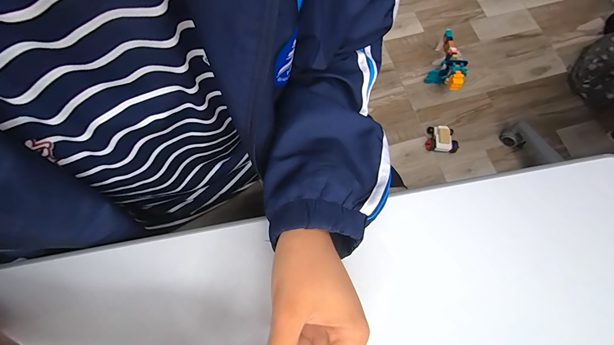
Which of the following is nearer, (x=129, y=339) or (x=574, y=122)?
(x=129, y=339)

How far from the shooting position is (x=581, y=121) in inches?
38.58

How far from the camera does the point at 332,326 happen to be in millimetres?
201

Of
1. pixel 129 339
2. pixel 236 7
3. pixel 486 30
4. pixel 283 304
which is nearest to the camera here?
pixel 236 7

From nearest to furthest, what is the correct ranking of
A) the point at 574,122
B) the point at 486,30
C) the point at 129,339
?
the point at 129,339 < the point at 574,122 < the point at 486,30

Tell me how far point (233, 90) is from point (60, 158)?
128 millimetres

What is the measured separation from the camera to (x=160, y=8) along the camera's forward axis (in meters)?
0.170

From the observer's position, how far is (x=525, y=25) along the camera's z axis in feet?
3.782

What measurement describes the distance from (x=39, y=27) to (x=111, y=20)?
0.032 meters

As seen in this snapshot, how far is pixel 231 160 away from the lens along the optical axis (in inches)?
13.66

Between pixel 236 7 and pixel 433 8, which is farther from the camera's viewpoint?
pixel 433 8

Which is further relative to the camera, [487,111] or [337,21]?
[487,111]

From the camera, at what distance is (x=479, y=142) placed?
3.220ft

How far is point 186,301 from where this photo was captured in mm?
269

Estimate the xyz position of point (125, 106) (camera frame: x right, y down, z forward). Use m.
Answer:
(-0.125, -0.046, 0.211)

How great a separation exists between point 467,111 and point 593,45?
0.487m

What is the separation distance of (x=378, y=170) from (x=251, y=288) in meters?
0.155

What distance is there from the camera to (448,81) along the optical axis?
97.4 cm

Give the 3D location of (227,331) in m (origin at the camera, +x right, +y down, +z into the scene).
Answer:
(-0.067, 0.134, 0.259)

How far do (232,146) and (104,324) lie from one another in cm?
19.2

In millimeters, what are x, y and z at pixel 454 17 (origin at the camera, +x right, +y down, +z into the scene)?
(568, -599, 1181)

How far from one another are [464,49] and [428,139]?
421mm

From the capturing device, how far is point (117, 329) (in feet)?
0.851
